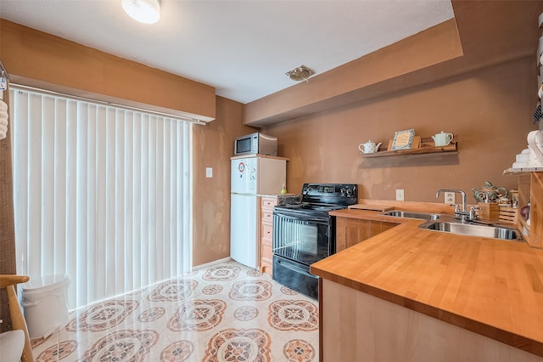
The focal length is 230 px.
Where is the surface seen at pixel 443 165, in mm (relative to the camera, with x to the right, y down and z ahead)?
(1535, -140, 2039)

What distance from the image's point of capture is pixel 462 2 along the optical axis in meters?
1.16

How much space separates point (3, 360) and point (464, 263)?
6.33 ft

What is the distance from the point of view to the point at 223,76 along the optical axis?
253 centimetres

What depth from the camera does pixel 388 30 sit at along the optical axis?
1740 mm

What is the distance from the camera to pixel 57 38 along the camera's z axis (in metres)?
1.84

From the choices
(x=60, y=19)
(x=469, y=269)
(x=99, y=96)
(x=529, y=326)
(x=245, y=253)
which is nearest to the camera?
(x=529, y=326)

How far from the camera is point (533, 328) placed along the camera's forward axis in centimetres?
49

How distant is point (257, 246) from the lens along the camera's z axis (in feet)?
9.61

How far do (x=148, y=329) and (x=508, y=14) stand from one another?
3095mm

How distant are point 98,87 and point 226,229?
218cm

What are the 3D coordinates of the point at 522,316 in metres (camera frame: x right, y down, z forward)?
(0.58, 0.32, 0.53)

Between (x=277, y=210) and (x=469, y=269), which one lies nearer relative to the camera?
(x=469, y=269)

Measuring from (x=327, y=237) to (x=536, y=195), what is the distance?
55.5 inches

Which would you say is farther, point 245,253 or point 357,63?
point 245,253

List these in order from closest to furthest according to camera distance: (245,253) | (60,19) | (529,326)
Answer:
1. (529,326)
2. (60,19)
3. (245,253)

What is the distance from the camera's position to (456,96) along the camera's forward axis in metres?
1.96

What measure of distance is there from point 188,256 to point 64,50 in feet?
7.78

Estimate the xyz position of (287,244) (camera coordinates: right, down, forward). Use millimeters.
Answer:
(178, 715, 2582)

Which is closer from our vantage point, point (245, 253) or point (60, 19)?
point (60, 19)

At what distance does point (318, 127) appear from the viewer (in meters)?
2.95

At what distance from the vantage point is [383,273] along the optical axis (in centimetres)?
77

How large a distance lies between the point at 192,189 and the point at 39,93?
163 centimetres
